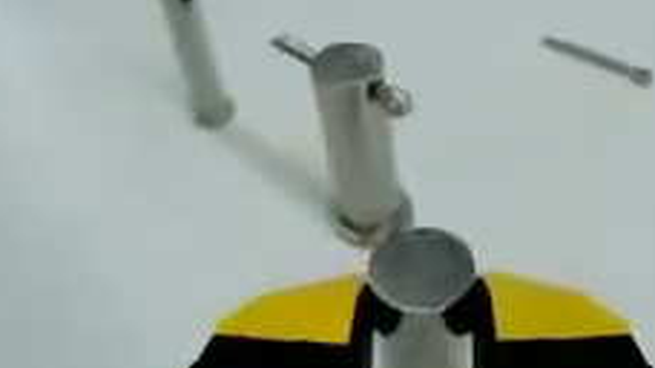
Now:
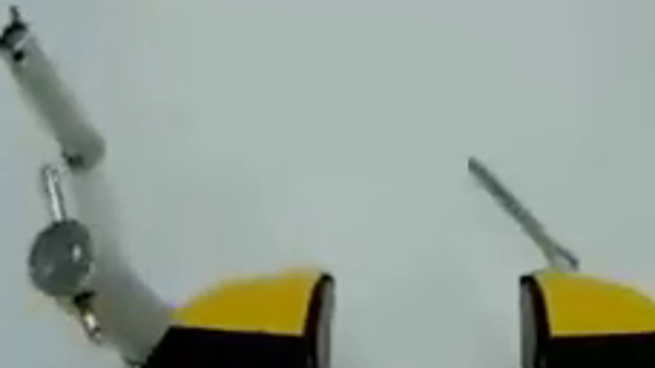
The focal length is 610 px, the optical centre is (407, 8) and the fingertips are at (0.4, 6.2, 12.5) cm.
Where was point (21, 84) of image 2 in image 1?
[173, 37]
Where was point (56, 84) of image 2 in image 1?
[203, 36]
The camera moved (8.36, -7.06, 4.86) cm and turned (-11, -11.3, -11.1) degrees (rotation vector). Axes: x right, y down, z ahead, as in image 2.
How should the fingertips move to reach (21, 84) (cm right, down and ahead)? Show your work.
Same point in image 1: (173, 37)
Lens distortion: too large to triangulate
Depth by eye ≈ 16.9 cm
Right of the camera ≈ -12.6 cm
Down from the camera ≈ 2.5 cm
From the fingertips = (right, down, depth) − fingertips = (-12.6, 2.5, 16.9) − (0.4, 6.2, 12.5) = (-13.0, -3.7, 4.4) cm
Would the fingertips close on that exact spot? no
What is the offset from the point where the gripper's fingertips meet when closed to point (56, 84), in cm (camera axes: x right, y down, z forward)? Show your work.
Same point in image 1: (203, 36)
Lens distortion: too large to triangulate
Depth by eye ≈ 17.8 cm
Right of the camera ≈ -11.7 cm
Down from the camera ≈ 2.5 cm
From the fingertips = (right, down, depth) − fingertips = (-11.7, 2.5, 17.8) − (0.4, 6.2, 12.5) = (-12.1, -3.7, 5.3) cm
Would the fingertips close on that exact spot? no
